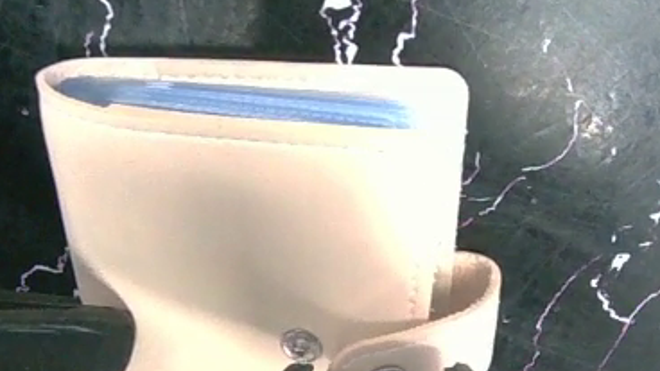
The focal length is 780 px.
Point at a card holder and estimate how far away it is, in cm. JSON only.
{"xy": [264, 226], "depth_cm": 14.8}
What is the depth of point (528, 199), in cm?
16.4
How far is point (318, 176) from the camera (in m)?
0.139
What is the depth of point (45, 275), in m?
0.174
